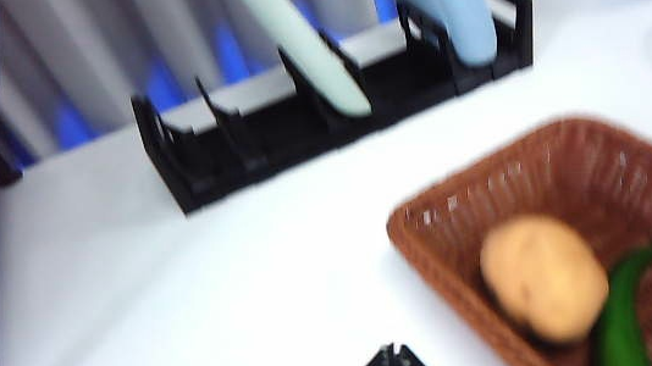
How wide is the smooth tan potato located at column 547, row 278 where the fingers would close on it?
Options: 8.2cm | 4.1cm
8.2cm
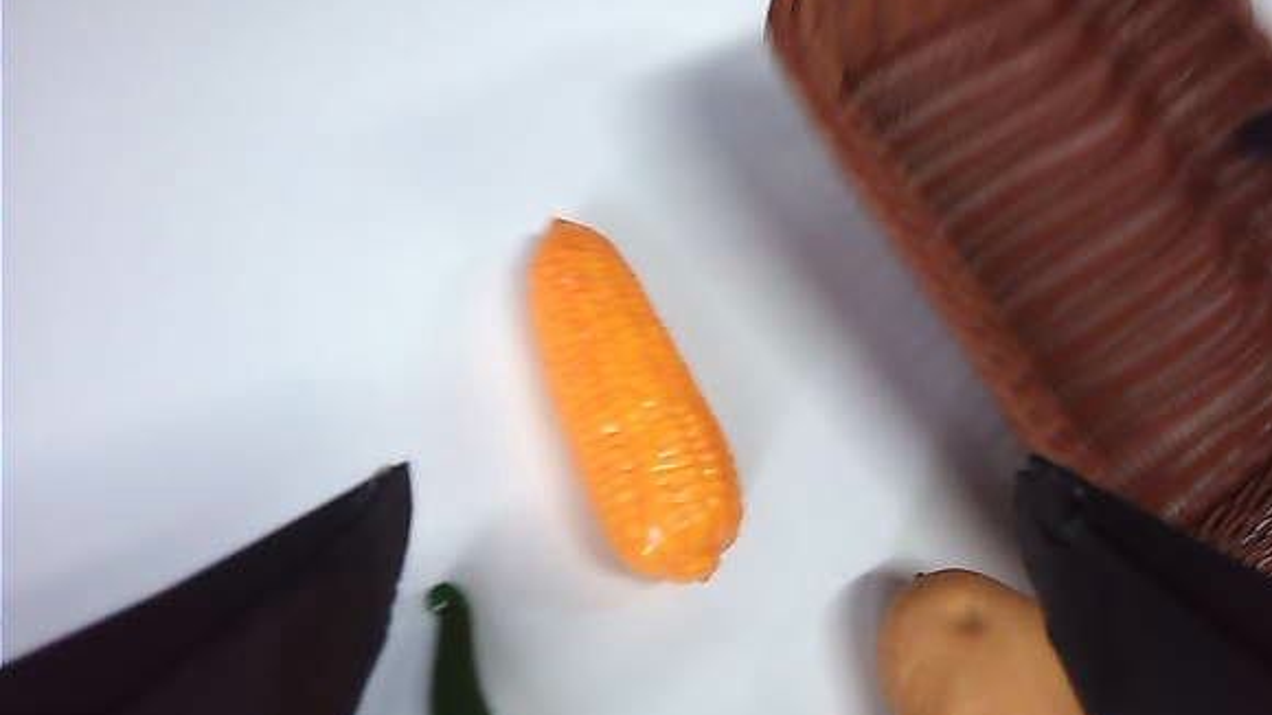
How wide is the corn located at column 645, row 439 where the fingers would close on it?
Options: 8.6cm | 17.2cm | 4.3cm | 34.3cm
4.3cm
